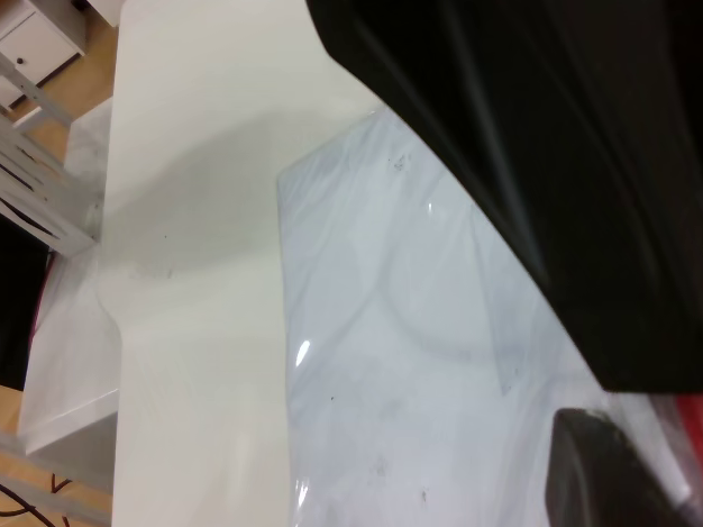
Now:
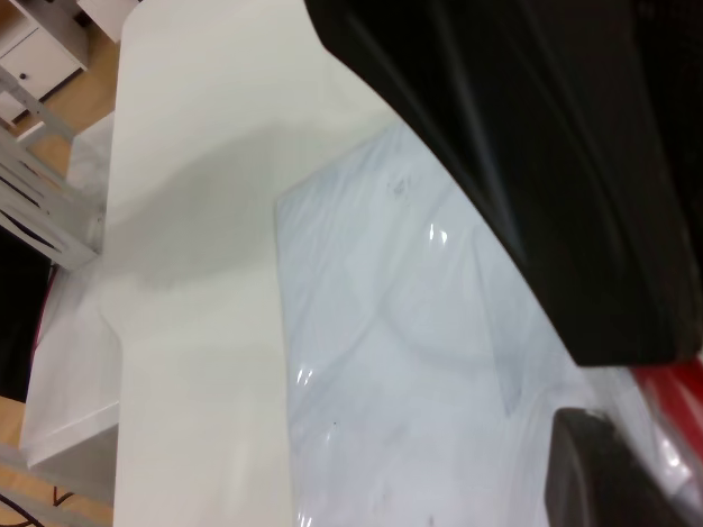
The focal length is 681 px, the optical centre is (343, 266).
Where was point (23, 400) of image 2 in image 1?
[20, 388]
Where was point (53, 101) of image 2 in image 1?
[50, 86]
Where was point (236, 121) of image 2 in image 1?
[238, 108]
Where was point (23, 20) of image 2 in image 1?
[19, 4]
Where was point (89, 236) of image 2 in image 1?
[87, 223]
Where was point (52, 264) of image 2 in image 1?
[50, 251]
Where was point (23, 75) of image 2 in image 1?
[19, 60]
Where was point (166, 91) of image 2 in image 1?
[167, 77]
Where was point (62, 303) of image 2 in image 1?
[60, 291]
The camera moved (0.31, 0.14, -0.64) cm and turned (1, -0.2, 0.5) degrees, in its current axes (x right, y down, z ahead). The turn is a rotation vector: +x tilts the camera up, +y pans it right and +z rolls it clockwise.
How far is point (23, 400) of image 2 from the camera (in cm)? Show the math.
In image 1: (20, 388)
Lens distortion: small
With the camera's turn undone = (20, 388) rotated by (-1, 0.2, -0.5) degrees = (23, 403)
Parallax in y = 403 − 400 = 3 px, too small to triangulate
Depth by eye ≈ 99.9 cm
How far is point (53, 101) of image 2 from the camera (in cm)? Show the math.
In image 1: (50, 86)
Lens distortion: small
With the camera's turn undone = (50, 86) rotated by (-1, 0.2, -0.5) degrees = (53, 101)
Parallax in x = 53 − 53 = 0 px, too small to triangulate
Depth by eye ≈ 254.8 cm
